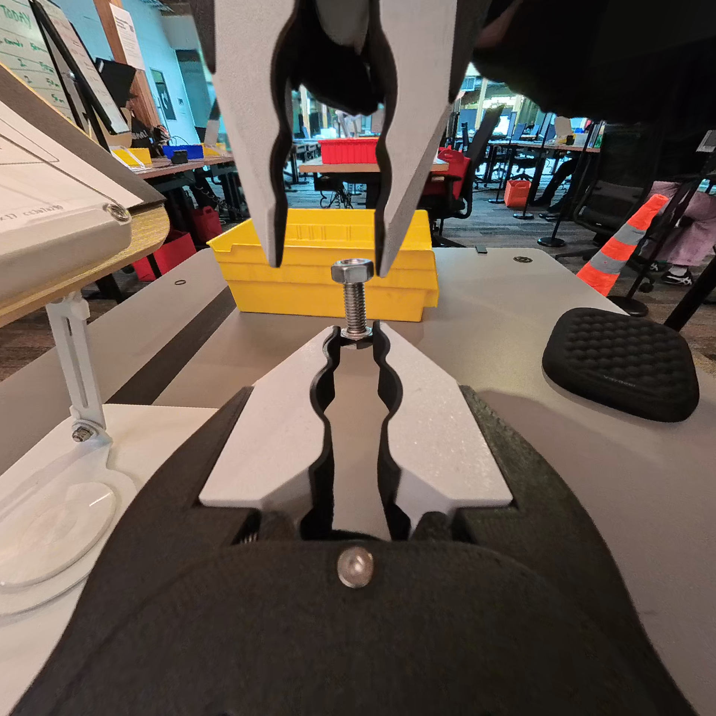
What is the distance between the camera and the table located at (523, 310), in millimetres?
Around 437mm
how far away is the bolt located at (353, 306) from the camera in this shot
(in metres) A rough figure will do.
Around 0.13m
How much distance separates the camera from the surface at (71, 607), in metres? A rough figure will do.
Around 0.17m
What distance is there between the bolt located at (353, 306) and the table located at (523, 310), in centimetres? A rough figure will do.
Around 39cm
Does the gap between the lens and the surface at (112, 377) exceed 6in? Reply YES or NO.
YES
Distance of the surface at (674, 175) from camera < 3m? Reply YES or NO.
YES
